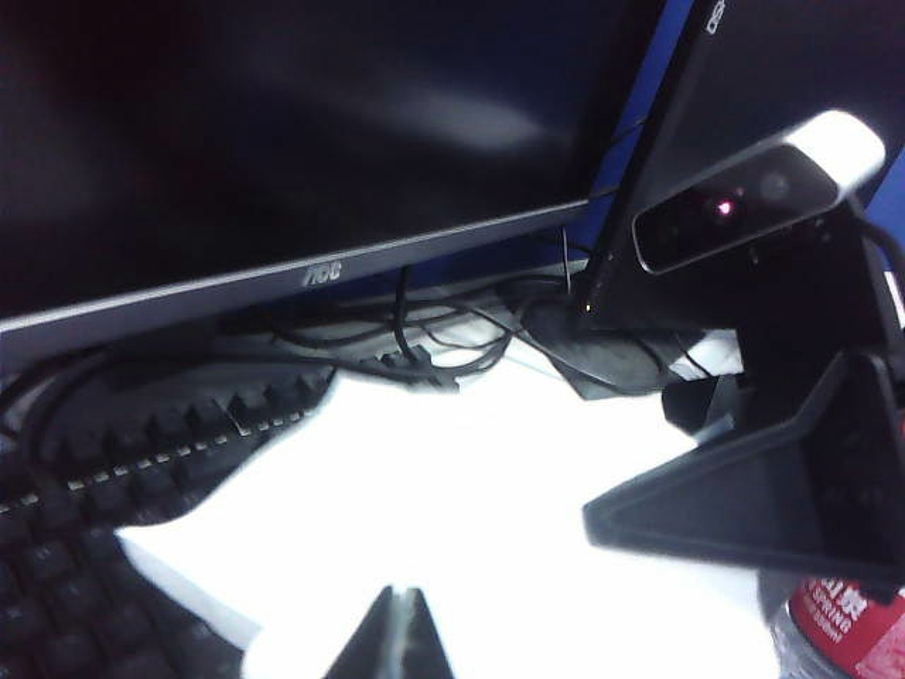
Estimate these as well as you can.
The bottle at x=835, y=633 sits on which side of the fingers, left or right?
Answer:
right
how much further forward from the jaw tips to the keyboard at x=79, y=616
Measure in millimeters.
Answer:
90 millimeters
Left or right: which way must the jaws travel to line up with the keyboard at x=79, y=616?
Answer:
left
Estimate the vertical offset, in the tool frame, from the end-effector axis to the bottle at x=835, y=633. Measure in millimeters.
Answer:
200 millimeters down
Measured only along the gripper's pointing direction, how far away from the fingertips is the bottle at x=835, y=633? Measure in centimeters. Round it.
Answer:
14 centimeters
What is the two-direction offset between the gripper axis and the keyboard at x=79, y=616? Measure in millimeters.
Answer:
131 millimeters to the left, then 121 millimeters down
